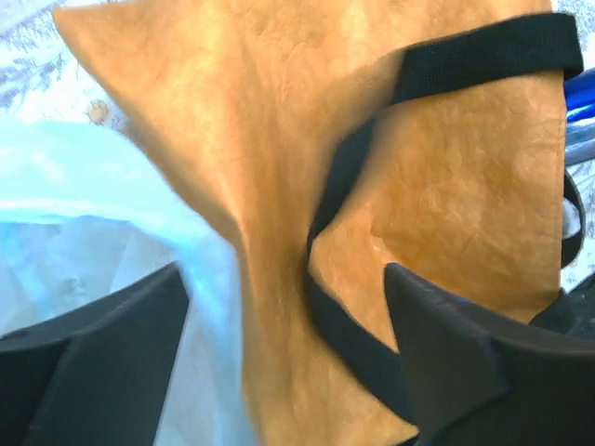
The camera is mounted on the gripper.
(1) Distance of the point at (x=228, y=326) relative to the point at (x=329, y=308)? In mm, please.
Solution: Estimated: 59mm.
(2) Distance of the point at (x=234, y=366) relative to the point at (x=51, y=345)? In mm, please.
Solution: Estimated: 149mm.
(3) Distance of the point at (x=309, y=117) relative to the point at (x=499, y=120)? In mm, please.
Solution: Estimated: 111mm.
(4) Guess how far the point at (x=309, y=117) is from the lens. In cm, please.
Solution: Around 23cm.
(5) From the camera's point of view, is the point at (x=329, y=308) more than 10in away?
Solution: no
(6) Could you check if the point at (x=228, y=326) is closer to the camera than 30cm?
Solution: yes
